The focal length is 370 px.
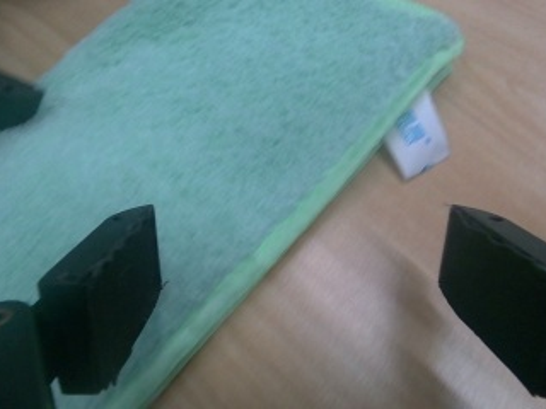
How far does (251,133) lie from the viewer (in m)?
0.135

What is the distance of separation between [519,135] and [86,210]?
0.518 ft

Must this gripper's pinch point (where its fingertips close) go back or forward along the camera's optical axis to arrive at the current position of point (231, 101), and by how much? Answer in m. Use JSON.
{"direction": "forward", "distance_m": 0.029}

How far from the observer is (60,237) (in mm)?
112

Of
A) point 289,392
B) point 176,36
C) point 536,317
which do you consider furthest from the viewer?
point 176,36

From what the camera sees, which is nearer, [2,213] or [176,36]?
[2,213]

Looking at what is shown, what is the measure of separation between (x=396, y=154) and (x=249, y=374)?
8.8 cm

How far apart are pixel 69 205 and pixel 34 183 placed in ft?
0.055

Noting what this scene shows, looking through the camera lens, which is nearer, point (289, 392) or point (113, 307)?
point (113, 307)

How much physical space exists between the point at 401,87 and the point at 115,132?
10.6 cm

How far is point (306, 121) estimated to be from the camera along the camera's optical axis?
0.134 meters

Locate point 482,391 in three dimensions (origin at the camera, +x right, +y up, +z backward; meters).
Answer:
(0.058, -0.052, -0.102)

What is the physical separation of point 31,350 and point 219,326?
0.214 ft

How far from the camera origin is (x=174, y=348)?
0.346ft

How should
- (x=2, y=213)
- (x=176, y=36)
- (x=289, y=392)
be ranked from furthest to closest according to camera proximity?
(x=176, y=36)
(x=2, y=213)
(x=289, y=392)

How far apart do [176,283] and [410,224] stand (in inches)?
3.08

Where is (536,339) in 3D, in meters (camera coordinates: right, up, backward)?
(0.048, -0.025, -0.067)

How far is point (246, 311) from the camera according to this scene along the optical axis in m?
0.114

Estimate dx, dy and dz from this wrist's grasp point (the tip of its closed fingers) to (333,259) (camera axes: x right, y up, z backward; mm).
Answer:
(13, -9, -8)

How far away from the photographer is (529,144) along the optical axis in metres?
0.137

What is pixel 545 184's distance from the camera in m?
0.129

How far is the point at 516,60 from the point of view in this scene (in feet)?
0.508

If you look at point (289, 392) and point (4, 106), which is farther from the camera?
point (4, 106)

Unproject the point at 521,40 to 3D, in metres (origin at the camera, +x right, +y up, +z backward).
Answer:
(0.107, 0.071, -0.160)

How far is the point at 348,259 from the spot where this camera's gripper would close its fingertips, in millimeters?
21

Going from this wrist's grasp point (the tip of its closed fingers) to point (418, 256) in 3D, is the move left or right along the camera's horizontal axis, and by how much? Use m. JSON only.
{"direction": "right", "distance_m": 0.040}

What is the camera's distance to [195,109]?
14.1cm
